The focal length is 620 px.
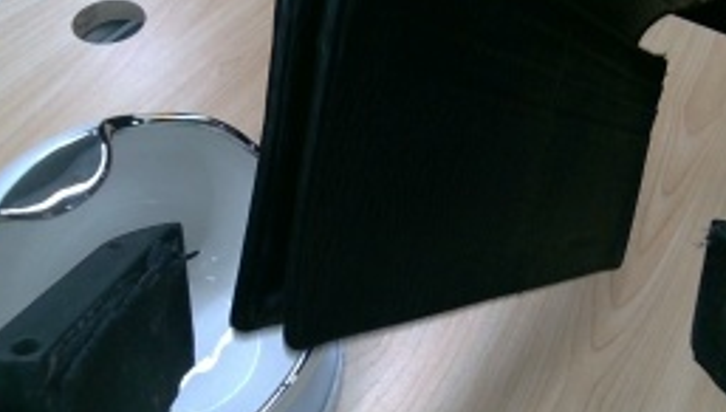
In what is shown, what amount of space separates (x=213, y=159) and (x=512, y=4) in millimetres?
153

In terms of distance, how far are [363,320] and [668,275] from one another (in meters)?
0.26

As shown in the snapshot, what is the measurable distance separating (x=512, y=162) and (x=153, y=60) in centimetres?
32.0

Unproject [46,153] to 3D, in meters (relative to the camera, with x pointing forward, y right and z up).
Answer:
(0.205, -0.105, 0.017)

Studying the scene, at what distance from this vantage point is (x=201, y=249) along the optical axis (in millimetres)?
291

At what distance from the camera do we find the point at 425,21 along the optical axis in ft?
0.37

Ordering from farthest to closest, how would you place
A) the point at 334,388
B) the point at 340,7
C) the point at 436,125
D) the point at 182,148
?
1. the point at 334,388
2. the point at 182,148
3. the point at 436,125
4. the point at 340,7

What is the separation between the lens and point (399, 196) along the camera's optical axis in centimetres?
12.0

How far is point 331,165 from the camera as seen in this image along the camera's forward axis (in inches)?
4.09

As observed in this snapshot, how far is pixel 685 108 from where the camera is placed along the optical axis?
0.40 metres

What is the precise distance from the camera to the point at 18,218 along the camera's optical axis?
7.66 inches

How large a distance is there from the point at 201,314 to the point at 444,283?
174 mm

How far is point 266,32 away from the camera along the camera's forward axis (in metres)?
0.43

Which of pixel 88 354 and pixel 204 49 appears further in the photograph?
pixel 204 49

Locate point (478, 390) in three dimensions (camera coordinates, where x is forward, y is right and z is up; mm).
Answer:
(283, 54, -86)

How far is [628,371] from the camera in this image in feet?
0.95

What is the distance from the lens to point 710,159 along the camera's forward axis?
1.237 feet

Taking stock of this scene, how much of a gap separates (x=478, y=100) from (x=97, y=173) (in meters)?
0.14

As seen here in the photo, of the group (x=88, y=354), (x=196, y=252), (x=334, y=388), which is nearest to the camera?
(x=88, y=354)

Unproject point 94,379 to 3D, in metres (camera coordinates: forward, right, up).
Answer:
(0.071, -0.031, -0.020)

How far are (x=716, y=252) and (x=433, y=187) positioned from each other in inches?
2.18

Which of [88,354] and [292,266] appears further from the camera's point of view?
[292,266]

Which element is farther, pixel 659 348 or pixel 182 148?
pixel 659 348
